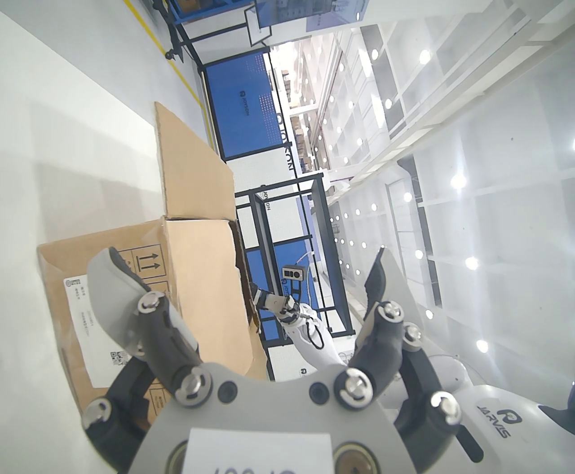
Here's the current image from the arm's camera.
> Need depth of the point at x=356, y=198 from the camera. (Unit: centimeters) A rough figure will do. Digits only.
604
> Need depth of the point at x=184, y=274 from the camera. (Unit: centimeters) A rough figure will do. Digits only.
22
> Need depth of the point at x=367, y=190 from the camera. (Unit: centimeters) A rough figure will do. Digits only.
571
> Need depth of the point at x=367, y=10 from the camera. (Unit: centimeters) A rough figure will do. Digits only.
270
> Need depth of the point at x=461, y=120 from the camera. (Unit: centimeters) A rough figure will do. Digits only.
366
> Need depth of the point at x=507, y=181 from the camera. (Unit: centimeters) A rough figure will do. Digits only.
323
